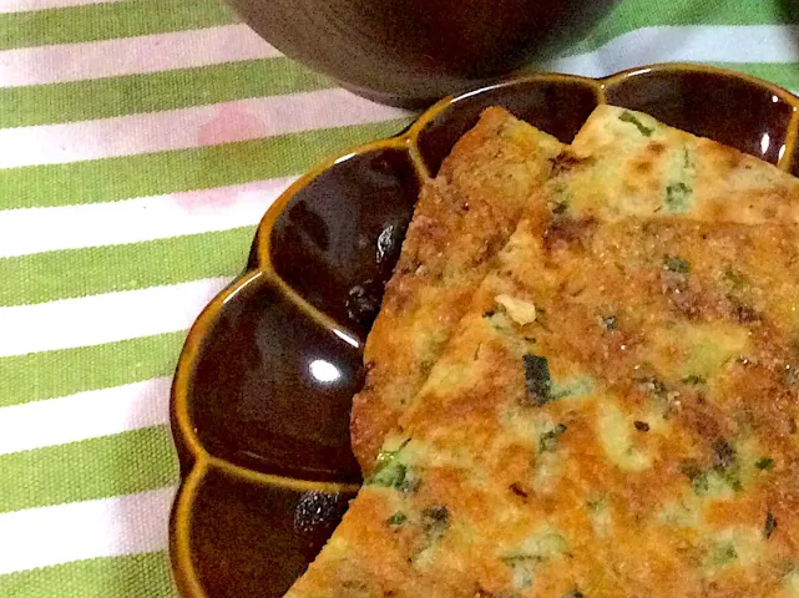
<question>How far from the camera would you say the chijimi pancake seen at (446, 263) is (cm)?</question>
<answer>32.0 cm</answer>
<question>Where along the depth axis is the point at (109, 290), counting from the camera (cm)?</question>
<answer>34.5 cm</answer>
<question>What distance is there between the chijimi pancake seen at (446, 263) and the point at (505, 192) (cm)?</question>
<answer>1.6 cm</answer>
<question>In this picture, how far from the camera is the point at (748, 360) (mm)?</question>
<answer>306 mm</answer>
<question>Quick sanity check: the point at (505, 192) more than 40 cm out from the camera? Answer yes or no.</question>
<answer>no</answer>
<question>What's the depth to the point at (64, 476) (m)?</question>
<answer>0.323 m</answer>
